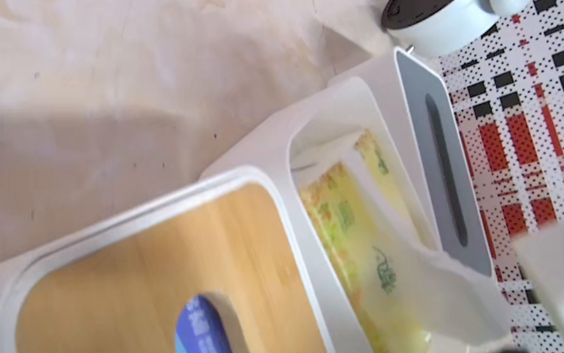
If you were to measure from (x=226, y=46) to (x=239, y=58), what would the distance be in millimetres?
13

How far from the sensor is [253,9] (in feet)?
1.06

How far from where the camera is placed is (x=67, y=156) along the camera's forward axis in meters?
0.17

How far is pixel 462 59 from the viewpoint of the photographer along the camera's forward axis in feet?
2.54

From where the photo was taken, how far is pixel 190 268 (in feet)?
0.43

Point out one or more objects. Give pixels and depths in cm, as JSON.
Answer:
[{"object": "yellow-green pack", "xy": [365, 252], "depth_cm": 23.8}, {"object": "grey lid", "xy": [429, 147], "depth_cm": 36.9}]

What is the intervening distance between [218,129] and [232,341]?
0.14m

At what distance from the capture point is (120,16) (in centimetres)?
21.0

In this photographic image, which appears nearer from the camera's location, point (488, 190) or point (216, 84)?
point (216, 84)

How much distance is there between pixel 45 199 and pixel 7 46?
0.06 meters

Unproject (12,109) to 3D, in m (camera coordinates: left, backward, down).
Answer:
(0.106, -0.149, -0.025)

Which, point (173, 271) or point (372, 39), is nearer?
point (173, 271)

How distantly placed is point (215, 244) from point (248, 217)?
0.02m

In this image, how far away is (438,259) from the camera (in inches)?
9.28

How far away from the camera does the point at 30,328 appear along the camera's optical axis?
3.35 inches

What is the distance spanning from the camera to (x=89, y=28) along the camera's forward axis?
191 mm

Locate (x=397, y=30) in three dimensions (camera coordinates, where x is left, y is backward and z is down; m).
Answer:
(-0.116, -0.520, -0.149)

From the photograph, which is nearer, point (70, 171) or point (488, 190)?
point (70, 171)
